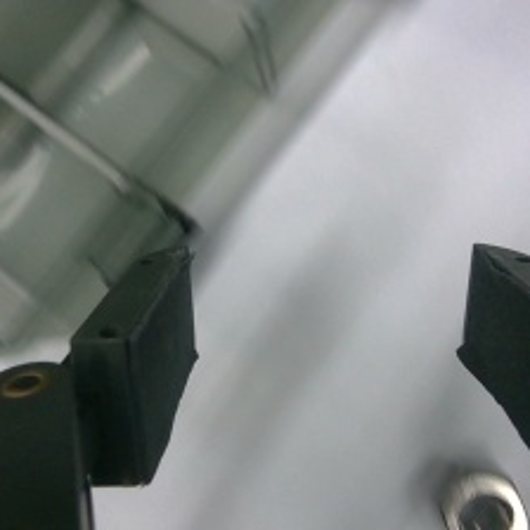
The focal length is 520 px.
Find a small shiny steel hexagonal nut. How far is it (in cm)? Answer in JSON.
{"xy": [481, 505], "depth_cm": 13.5}
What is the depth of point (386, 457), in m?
0.145
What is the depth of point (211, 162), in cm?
15.8
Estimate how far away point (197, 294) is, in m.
0.156
